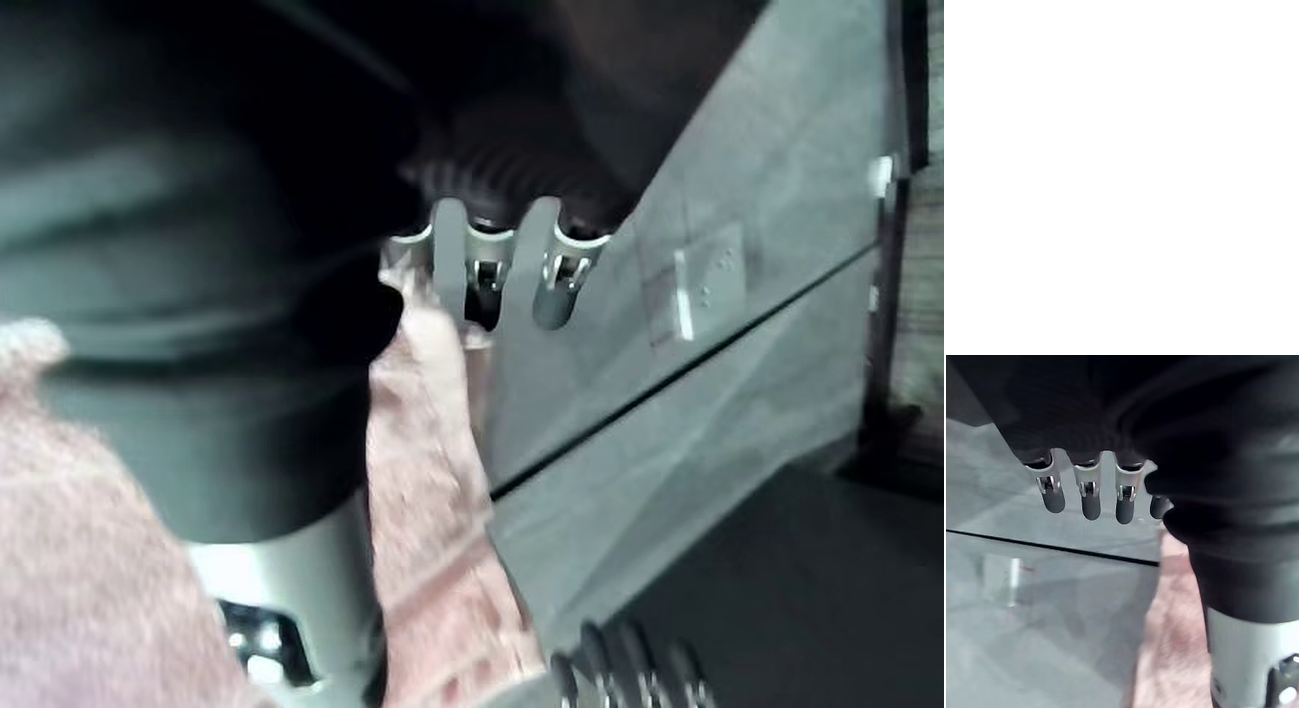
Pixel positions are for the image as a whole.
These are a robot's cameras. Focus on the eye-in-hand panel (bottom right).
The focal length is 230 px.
Would you say the point at [1094, 676] or the point at [1276, 619] is farther from the camera? -> the point at [1094, 676]
I'd like the distance from the camera to the point at [1229, 681]. -> 7 centimeters
Looking at this photo, what's the depth of the point at [1280, 582]? -> 5 centimeters
Estimate the distance that separates the point at [1094, 676] and the point at [1288, 643]. -> 31 centimeters
Depth reading at the point at [1288, 643]? -> 6 centimeters
Is it more than 4 centimeters from the camera to the point at [1041, 383]? True or false? -> true
Need depth of the point at [1122, 423] from the camera. -> 7 centimeters
